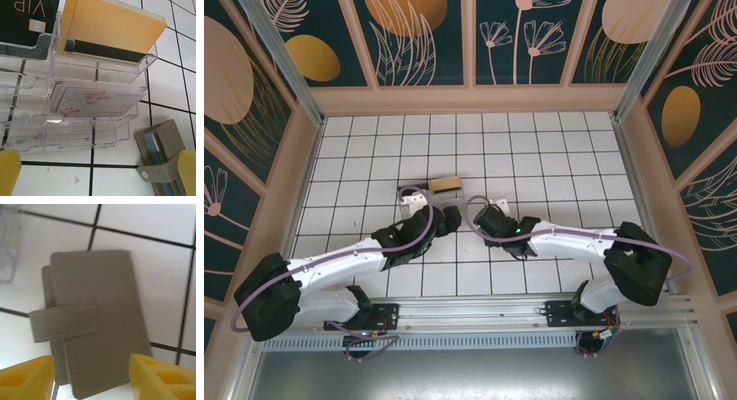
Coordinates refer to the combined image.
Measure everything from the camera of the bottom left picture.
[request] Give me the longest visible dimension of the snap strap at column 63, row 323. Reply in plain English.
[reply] The estimated length of the snap strap at column 63, row 323 is 1.8 inches.
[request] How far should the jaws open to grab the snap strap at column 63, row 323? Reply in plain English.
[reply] From the image, the width of the snap strap at column 63, row 323 is estimated at 0.9 inches.
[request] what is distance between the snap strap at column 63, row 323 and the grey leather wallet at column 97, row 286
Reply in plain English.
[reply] Taking depth into account, the snap strap at column 63, row 323 and the grey leather wallet at column 97, row 286 are 1.6 inches apart.
